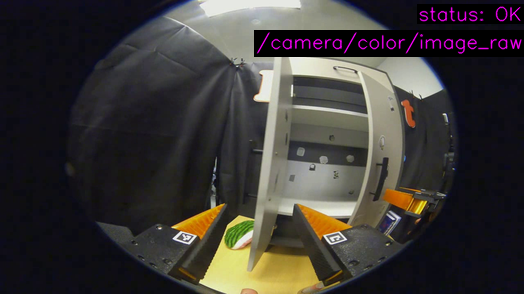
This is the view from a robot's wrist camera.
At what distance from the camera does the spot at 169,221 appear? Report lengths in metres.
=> 0.362 m
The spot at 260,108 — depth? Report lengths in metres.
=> 0.783 m
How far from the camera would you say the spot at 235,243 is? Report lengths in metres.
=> 0.440 m
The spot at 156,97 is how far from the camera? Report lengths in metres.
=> 0.319 m
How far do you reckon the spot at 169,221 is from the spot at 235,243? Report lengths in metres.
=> 0.308 m
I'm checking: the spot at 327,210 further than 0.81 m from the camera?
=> No
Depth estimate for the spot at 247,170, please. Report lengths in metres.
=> 0.776 m
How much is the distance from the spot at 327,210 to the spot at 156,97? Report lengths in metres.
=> 0.819 m
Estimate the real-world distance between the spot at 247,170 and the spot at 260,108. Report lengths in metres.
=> 0.440 m
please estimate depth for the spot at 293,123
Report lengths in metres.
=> 0.703 m
